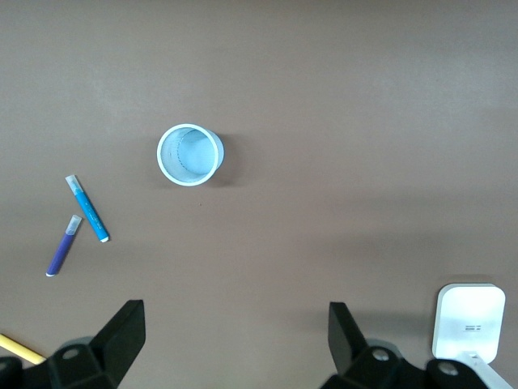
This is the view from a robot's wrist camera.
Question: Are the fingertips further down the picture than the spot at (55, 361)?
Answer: No.

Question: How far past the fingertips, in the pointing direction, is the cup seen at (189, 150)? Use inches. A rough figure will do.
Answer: 16 in.

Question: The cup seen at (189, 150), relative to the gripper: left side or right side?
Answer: Left.

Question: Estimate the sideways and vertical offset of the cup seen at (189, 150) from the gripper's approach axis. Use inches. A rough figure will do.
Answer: Left 4 in, up 4 in.

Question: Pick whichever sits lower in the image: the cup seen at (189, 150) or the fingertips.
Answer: The fingertips.

